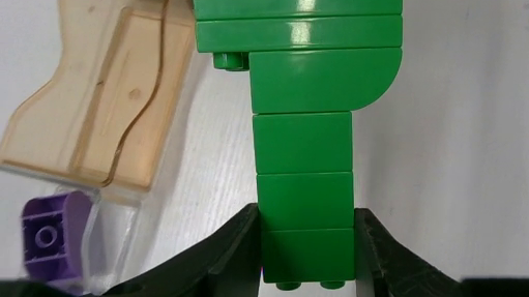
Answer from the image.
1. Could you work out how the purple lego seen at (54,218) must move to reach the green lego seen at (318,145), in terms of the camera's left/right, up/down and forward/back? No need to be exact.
Right by 0.19 metres, up by 0.04 metres, back by 0.15 metres
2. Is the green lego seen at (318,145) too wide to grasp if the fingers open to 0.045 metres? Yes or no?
No
